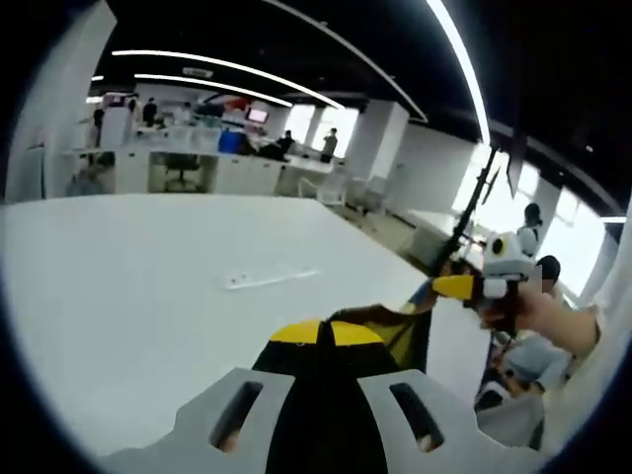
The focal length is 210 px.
Please report the distance between the lens and the surface at 217,272. Answer: about 0.46 meters
Please report the distance between the lens and the surface at 252,253. Answer: about 0.58 meters
Please report the distance between the lens and the surface at 499,224. Answer: about 3.21 meters
Please report the distance between the lens and the surface at 275,151. Answer: about 2.61 meters
Please report the distance between the lens and the surface at 434,155. Answer: about 4.28 meters
